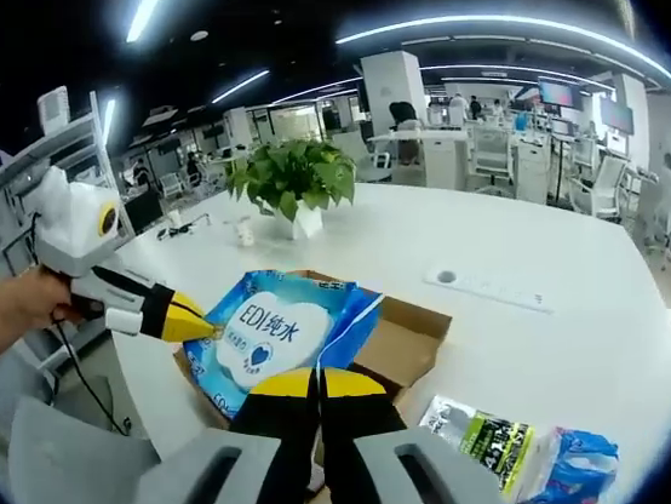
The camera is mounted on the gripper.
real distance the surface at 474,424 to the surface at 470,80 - 276.5 in
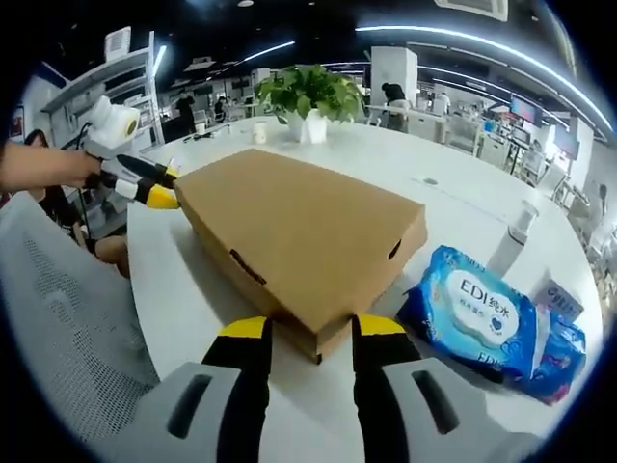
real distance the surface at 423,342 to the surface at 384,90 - 213.1 in
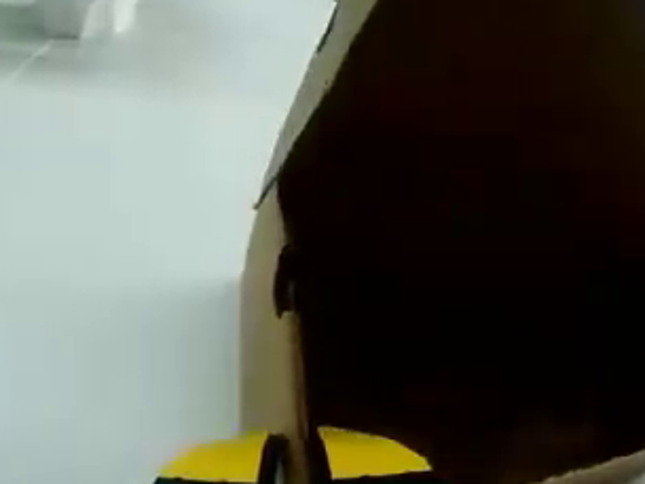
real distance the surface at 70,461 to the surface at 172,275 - 4.7 in
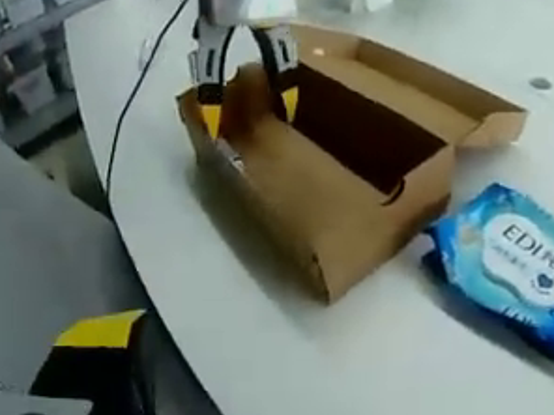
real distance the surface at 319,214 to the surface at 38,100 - 102.3 in
